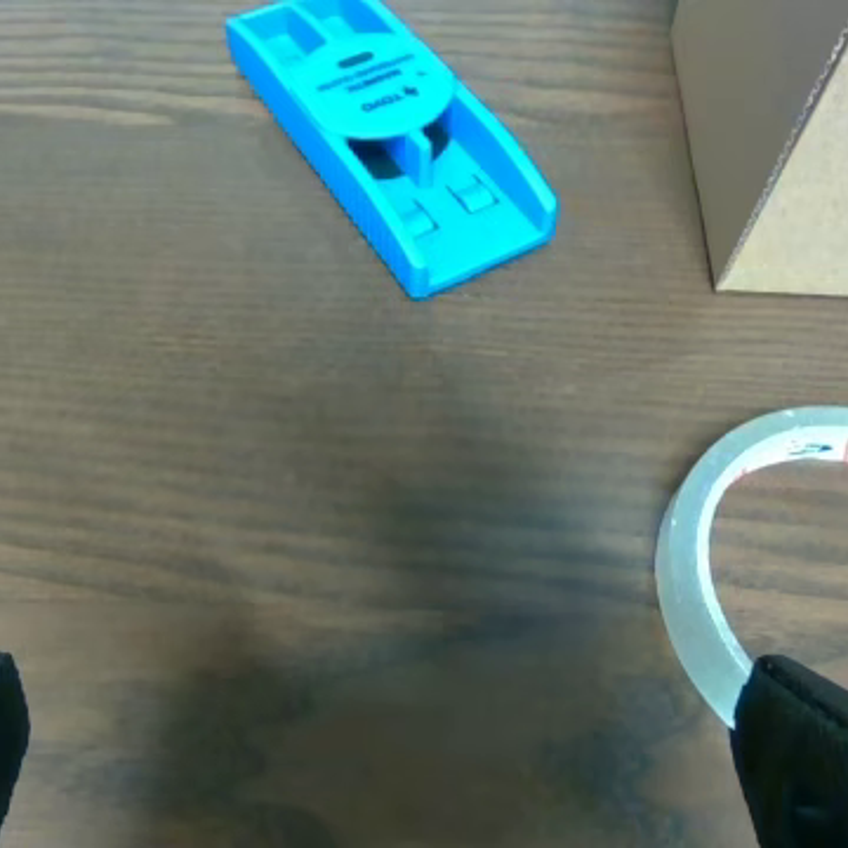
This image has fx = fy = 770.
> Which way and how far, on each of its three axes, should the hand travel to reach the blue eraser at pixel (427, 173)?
0.7in to the right, 1.5in up and 7.2in forward, relative to the hand.
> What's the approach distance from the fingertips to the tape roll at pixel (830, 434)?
4.1in ahead.
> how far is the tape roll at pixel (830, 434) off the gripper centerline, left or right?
Estimate: 4.7in to the right.
